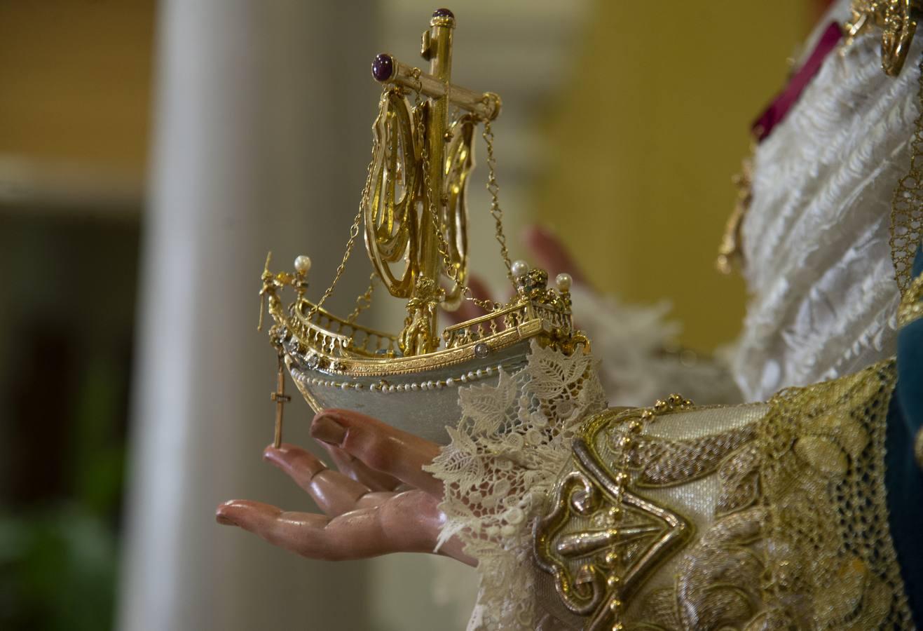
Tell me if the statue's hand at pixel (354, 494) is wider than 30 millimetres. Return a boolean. true
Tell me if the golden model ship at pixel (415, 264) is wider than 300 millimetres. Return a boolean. false
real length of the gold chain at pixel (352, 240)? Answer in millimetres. 136 millimetres
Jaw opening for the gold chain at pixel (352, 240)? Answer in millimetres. 3 millimetres
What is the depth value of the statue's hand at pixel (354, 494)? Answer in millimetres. 789 millimetres
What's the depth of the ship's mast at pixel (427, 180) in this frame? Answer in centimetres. 86.0 centimetres
